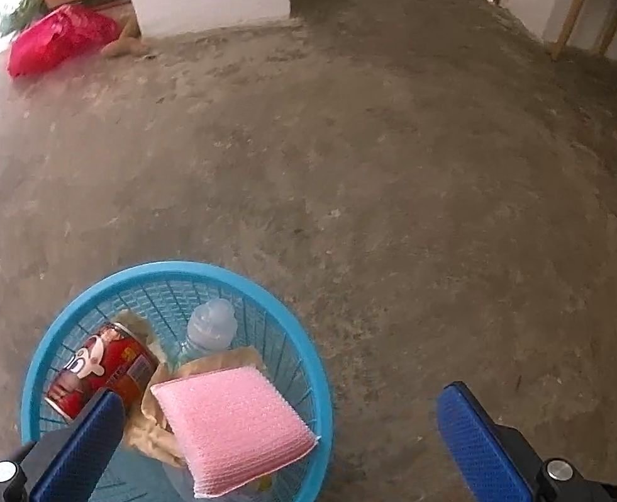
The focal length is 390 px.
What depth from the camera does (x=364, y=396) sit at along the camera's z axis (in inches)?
18.03

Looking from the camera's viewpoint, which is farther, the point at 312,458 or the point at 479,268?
the point at 479,268

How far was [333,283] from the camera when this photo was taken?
0.533m

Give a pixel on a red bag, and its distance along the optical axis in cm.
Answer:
(56,38), 73.5 cm

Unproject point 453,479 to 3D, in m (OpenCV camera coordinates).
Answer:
(0.190, 0.282, 0.405)

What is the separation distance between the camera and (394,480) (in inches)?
15.96

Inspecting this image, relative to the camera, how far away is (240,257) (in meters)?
0.548

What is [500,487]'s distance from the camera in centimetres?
6.8

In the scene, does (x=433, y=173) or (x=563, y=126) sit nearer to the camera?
(x=433, y=173)

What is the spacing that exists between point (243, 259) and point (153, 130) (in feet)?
1.133

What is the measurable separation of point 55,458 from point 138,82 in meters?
0.879

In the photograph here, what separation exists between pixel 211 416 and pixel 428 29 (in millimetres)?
1081

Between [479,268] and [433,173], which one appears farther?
[433,173]

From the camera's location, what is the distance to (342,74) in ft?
2.550

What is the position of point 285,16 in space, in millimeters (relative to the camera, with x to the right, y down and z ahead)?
(-49, -619, 890)

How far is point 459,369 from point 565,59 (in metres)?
1.139

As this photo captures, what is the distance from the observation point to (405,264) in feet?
1.815

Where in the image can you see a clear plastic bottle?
[210, 324]

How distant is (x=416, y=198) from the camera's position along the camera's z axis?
615mm

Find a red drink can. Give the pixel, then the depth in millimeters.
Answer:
(100,371), 253 millimeters
